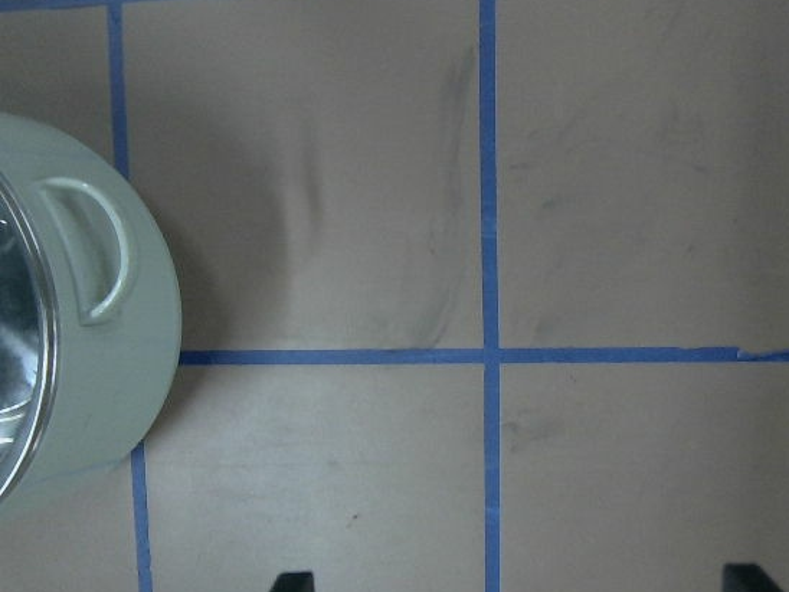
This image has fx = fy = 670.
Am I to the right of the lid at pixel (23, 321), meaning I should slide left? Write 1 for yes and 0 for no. 1
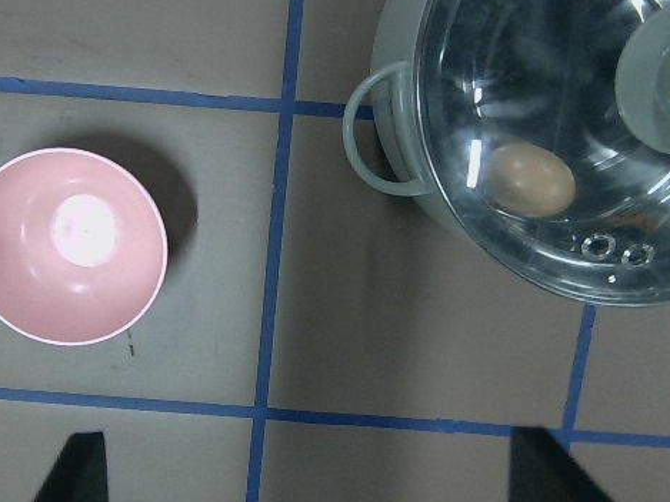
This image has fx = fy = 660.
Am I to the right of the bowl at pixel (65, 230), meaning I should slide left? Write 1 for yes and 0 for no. 1
